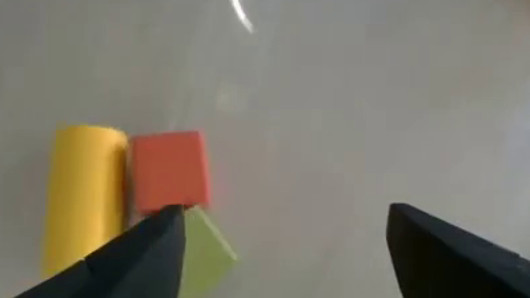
I'm trying to figure out the layout here. Is the yellow block @ x=85, y=200 on the left or the right of the green block @ x=207, y=250 in the photo?
Answer:
left
right or left: the red block @ x=168, y=169 position relative to gripper in the photo?
Answer:
left
Quick one: in the image, is the yellow block @ x=85, y=200 down or up from the green block @ x=207, y=250?
Answer:
up
For the red block @ x=168, y=169 to reach the green block @ x=207, y=250, which vertical direction in the image does it need to move?
Answer:
down
